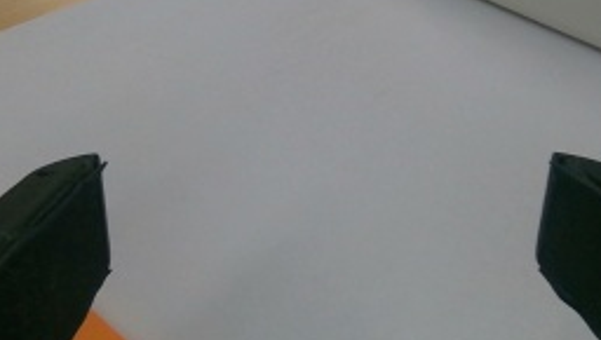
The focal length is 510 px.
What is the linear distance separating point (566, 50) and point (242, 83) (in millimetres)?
235

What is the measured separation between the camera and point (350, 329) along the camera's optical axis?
0.21m

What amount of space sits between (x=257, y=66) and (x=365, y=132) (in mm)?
87

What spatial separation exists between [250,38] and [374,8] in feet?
0.35

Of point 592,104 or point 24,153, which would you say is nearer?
point 24,153

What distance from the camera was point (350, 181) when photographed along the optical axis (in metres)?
0.27

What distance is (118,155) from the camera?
0.27 meters

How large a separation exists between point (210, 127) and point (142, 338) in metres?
0.13

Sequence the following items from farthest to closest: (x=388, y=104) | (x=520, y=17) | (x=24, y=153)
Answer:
(x=520, y=17), (x=388, y=104), (x=24, y=153)

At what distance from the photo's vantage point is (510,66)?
1.152 feet

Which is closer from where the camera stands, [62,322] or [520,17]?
[62,322]

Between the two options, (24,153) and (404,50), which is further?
(404,50)

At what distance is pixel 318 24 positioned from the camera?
1.216 feet

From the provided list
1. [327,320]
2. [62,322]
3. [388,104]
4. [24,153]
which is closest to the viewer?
[62,322]

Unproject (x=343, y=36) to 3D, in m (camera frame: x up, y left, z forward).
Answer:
(0.096, -0.030, 0.362)

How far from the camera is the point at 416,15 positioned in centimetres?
38.8

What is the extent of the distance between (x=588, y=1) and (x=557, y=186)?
1.085ft

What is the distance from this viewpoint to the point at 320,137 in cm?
29.1

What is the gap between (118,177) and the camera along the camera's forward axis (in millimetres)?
259

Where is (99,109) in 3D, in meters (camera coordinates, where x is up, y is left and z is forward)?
(0.036, 0.118, 0.292)

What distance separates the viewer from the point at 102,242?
9.1cm

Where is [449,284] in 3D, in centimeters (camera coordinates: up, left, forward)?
(-5.1, -6.6, 23.3)

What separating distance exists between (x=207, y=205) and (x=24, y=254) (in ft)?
0.61
